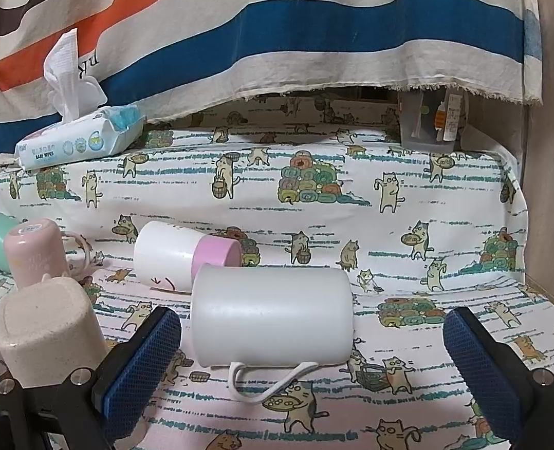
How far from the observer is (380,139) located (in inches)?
16.95

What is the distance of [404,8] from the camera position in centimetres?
27.2

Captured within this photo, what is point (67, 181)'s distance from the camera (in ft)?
1.290

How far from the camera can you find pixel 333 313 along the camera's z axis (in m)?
0.205

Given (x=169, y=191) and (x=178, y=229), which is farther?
(x=169, y=191)

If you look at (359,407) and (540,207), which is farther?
(540,207)

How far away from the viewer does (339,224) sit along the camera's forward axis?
0.388 metres

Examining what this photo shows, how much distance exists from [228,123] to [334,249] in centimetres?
27.6

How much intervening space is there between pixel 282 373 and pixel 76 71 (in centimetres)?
47.0

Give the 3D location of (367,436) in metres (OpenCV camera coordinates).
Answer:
(0.054, 0.138, 0.165)

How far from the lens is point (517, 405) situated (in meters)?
0.049

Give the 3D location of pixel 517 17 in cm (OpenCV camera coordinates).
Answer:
(28.9, -26.2, 24.1)

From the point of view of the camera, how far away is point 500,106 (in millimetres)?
363

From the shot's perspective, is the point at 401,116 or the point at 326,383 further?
the point at 401,116

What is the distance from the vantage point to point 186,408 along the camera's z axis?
0.194 meters

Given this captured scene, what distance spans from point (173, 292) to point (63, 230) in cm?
22.8

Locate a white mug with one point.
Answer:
(273,318)

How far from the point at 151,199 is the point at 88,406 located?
13.81 inches
